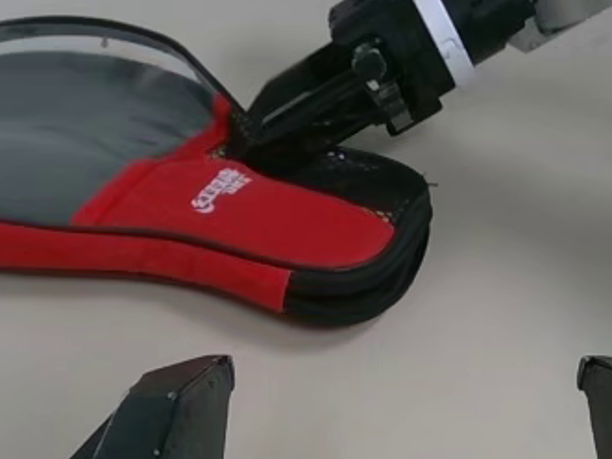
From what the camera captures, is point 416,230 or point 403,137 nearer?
point 416,230

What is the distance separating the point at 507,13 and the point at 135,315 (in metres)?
0.195

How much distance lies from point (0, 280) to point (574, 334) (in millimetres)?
224

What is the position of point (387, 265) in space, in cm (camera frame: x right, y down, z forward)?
(3.1, 1.4, 28.0)

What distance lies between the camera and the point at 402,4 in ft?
1.020

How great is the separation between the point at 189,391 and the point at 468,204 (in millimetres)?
281

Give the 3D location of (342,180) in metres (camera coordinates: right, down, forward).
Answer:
(0.016, -0.020, 0.326)

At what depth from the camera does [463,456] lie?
237mm

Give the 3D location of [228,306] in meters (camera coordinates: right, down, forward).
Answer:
(-0.030, 0.030, 0.287)

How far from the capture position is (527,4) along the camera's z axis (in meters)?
0.315

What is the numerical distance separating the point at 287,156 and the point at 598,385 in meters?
0.252

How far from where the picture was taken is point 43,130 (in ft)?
1.135

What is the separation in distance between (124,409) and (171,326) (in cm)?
20.8

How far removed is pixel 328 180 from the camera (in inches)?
12.88

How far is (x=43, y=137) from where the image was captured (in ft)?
1.117

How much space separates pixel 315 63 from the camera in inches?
13.22

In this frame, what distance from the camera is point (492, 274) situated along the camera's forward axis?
309 mm

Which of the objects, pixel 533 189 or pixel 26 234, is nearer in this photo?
pixel 26 234

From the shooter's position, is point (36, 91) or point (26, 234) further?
point (36, 91)

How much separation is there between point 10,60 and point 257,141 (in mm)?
145

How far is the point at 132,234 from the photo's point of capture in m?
0.283
